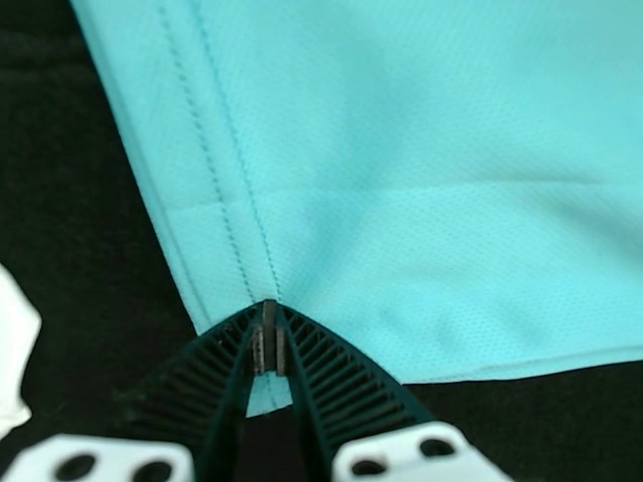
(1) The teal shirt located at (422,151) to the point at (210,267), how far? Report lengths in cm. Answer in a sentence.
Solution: In the real scene, the teal shirt located at (422,151) and the point at (210,267) are separated by 6.7 cm, point to point.
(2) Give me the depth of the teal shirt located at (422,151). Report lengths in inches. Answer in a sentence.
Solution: In camera coordinates, the teal shirt located at (422,151) has a depth of 5.0 in.
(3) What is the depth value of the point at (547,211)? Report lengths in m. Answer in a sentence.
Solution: Looking through the camera, the point at (547,211) is about 0.134 m away.
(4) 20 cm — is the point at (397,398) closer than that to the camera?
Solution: Yes
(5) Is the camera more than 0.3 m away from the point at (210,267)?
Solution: No
